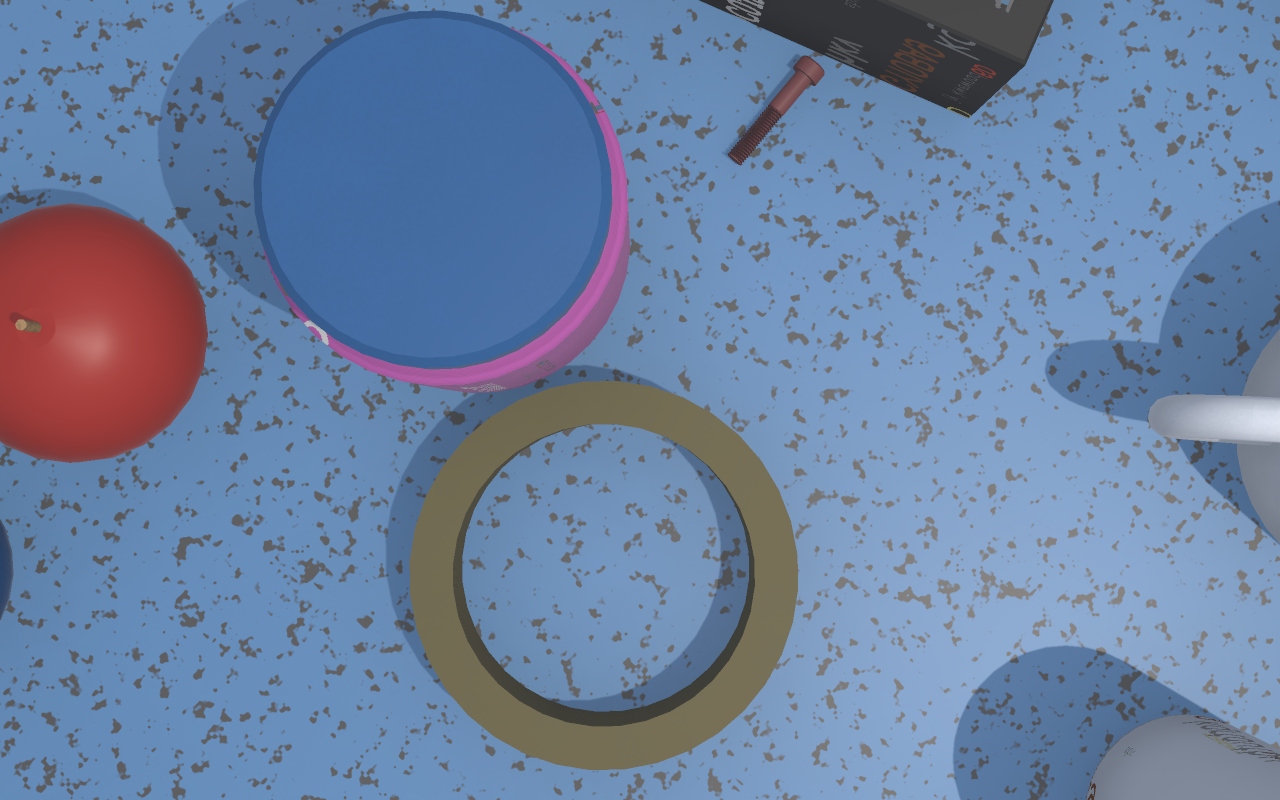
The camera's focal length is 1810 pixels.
Say which is nearer to the lens: the jar near (444, 202) or point (71, 268).
The jar near (444, 202)

From the camera's point of view, is the bolt near (778, 107) more than 400mm away?
Yes

farther from camera: point (402, 236) than point (562, 649)?
No

Which is the far one, point (429, 201) or point (908, 394)?
Point (908, 394)

Work out how far the bolt near (778, 107) is from the jar near (444, 202).
Approximately 136mm

Is the distance from the camera to point (282, 95) greater than the distance to point (953, 427)?
No

Compute the norm of the vector from point (429, 201) to point (562, 649).
Approximately 155mm

Please give distance of point (282, 95) from point (71, 268).
Approximately 87mm

